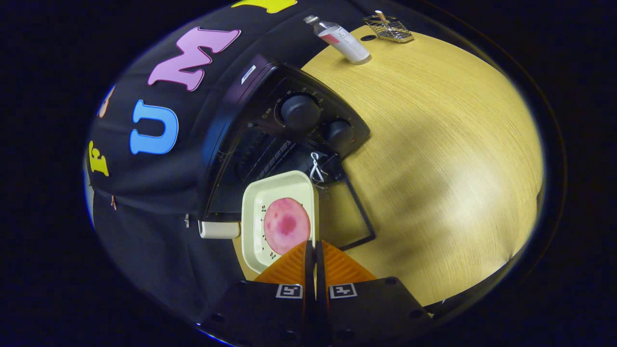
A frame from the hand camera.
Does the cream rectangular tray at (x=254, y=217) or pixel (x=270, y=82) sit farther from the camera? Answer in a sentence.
Checking the cream rectangular tray at (x=254, y=217) against pixel (x=270, y=82), the farther from the camera turns out to be the cream rectangular tray at (x=254, y=217).

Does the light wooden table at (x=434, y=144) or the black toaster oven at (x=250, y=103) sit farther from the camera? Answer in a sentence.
Checking the light wooden table at (x=434, y=144) against the black toaster oven at (x=250, y=103), the farther from the camera turns out to be the light wooden table.

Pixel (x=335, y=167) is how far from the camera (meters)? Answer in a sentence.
Pixel (x=335, y=167) is at a depth of 0.238 m.

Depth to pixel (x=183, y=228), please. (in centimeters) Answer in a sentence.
The distance between the lens and pixel (x=183, y=228) is 51.1 cm.

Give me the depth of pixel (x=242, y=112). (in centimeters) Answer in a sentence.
From the viewpoint of this photo, pixel (x=242, y=112) is 12.4 cm away.

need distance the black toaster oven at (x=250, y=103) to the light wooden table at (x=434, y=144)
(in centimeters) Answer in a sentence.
The distance from the black toaster oven at (x=250, y=103) to the light wooden table at (x=434, y=144) is 23.3 cm.

